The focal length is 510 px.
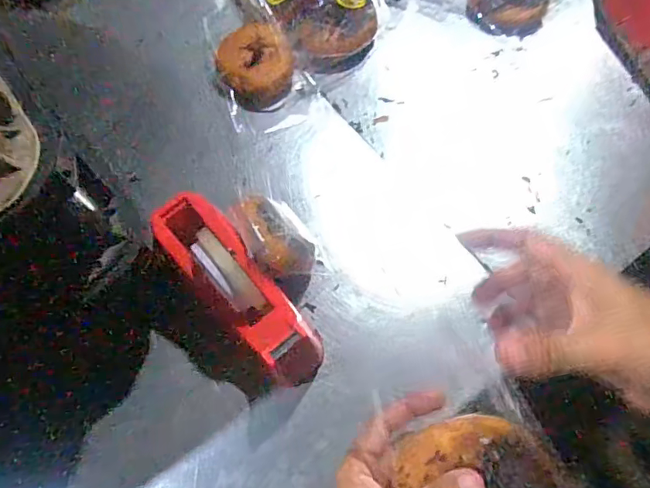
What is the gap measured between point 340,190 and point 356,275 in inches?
4.18

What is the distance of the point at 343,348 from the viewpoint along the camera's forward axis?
530mm

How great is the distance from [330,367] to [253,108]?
320 mm

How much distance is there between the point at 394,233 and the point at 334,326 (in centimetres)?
12.6

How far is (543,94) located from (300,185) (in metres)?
0.324

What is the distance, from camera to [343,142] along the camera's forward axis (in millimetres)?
622

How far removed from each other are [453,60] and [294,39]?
0.204 m

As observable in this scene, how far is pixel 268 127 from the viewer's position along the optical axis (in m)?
0.616

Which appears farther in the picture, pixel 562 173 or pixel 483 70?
pixel 483 70

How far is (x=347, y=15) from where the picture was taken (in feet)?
2.128

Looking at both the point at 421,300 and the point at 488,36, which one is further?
the point at 488,36

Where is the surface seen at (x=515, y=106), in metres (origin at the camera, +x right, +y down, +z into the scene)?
(0.237, -0.171, 0.638)

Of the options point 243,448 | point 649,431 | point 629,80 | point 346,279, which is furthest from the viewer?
point 629,80

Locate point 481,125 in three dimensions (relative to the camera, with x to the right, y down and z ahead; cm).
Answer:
(19.1, -14.5, 62.7)

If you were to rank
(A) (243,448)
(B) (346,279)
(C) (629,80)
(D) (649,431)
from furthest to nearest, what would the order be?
(C) (629,80) > (B) (346,279) > (A) (243,448) > (D) (649,431)

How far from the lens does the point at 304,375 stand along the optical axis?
512 millimetres

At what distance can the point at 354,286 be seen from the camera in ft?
1.812

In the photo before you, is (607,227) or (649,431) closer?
(649,431)

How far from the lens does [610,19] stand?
2.086ft

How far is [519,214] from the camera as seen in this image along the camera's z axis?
0.576m

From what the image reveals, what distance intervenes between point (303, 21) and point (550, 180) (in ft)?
1.166

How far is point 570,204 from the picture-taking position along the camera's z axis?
0.572 metres

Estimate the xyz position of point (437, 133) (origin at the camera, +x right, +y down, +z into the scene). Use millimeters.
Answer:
(138, -135, 627)
